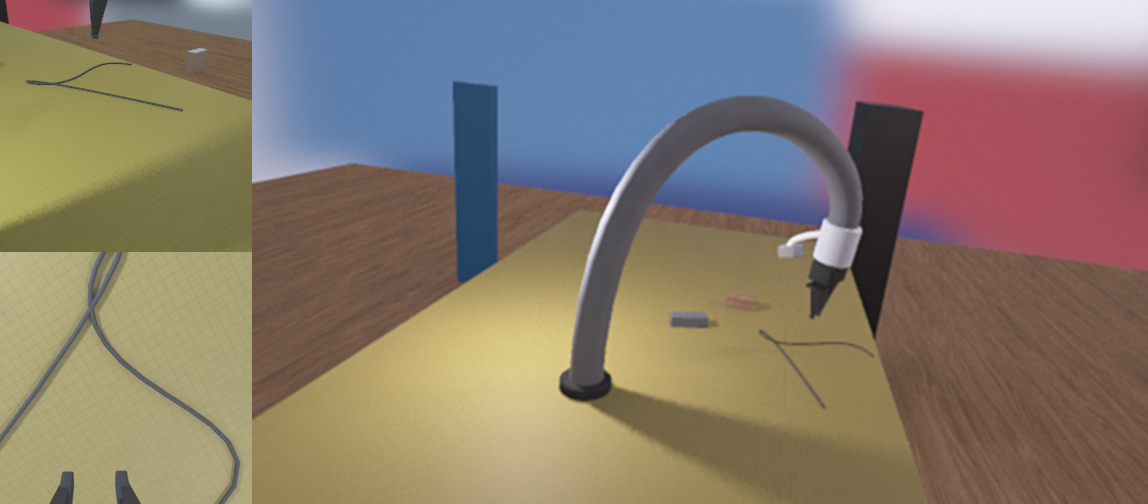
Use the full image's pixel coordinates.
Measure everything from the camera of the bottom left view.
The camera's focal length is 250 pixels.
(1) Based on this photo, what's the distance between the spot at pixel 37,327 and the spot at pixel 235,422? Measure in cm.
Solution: 18.0
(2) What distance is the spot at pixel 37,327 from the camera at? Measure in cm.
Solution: 18.4
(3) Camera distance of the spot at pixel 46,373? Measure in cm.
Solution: 19.0
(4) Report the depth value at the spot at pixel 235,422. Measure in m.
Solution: 0.221
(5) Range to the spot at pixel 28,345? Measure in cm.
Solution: 18.6
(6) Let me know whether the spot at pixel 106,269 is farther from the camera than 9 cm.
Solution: Yep
